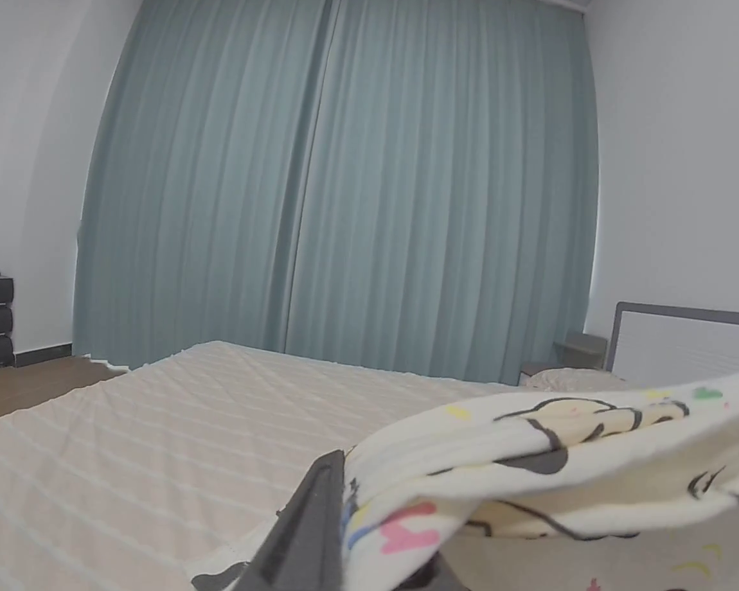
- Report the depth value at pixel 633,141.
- 1.41 m
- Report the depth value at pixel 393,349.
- 1.78 m
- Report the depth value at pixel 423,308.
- 1.77 m
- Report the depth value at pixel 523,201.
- 1.75 m
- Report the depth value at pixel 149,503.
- 0.39 m
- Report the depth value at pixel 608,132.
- 1.63 m
